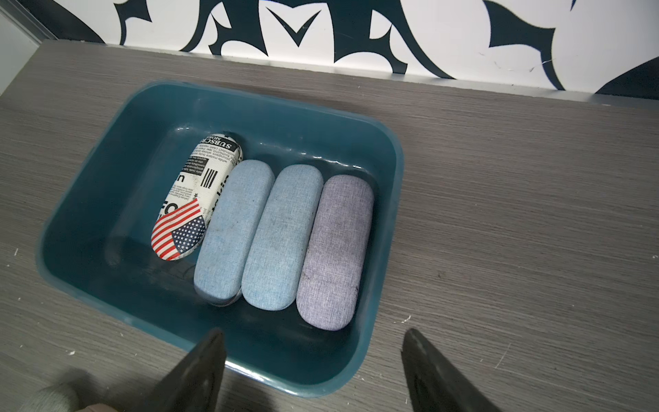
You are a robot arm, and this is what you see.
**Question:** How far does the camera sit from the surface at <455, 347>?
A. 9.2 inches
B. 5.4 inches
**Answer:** A.

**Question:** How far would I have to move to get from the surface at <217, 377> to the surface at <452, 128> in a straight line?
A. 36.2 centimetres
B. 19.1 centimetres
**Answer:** A.

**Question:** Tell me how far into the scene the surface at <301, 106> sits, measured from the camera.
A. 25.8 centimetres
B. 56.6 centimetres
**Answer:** A.

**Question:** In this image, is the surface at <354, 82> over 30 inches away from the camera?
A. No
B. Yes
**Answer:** A.

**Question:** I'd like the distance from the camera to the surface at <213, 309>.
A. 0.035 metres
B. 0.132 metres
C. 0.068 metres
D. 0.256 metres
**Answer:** D.

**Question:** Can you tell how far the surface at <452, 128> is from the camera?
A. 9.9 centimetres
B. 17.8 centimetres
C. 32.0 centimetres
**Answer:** C.

